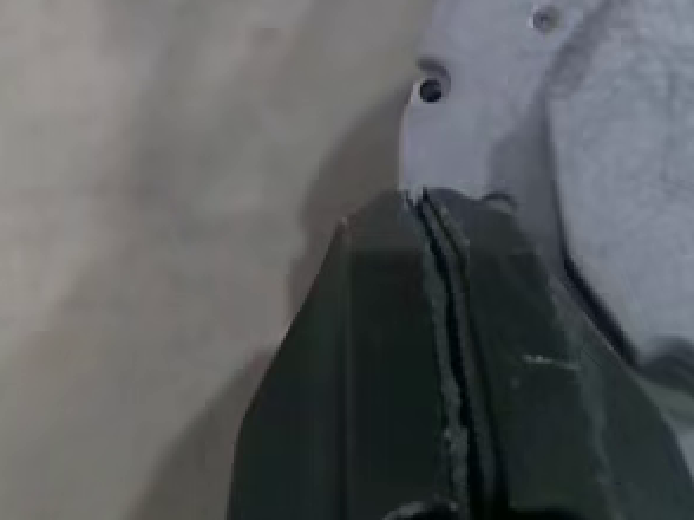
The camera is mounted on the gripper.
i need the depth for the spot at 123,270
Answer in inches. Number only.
5.2

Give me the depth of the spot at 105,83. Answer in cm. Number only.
14.0

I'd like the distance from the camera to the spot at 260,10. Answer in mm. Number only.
141

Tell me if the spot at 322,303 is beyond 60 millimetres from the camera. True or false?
true

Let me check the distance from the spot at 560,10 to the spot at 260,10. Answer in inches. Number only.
2.1

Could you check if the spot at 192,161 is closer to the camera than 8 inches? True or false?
true

